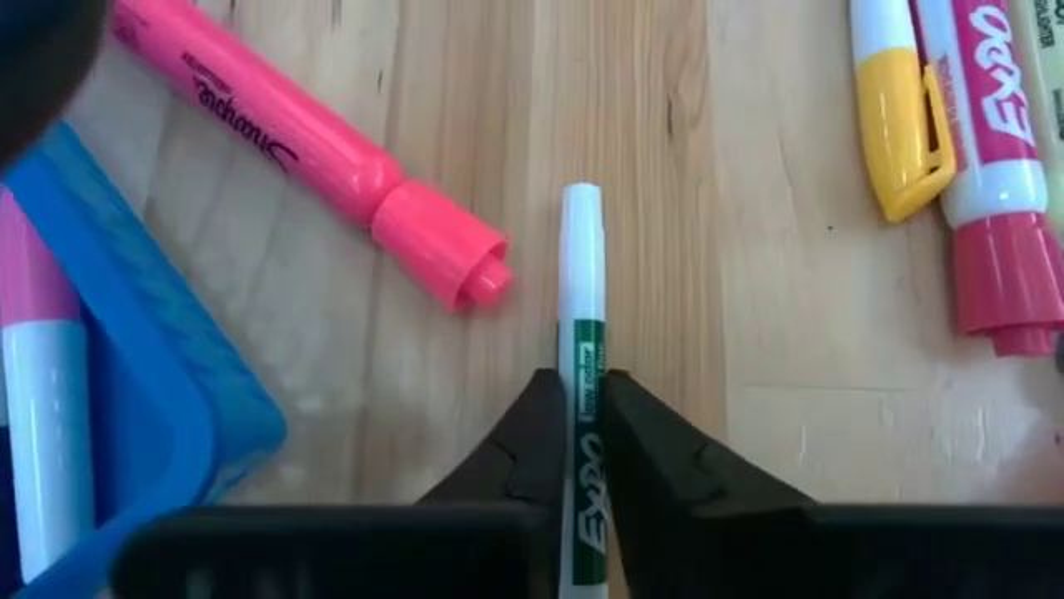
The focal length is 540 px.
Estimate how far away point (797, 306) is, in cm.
11.9
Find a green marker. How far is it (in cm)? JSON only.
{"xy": [582, 257], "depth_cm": 11.1}
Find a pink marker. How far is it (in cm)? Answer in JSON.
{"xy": [449, 248], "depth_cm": 10.6}
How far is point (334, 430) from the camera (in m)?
0.112
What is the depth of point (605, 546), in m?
0.098
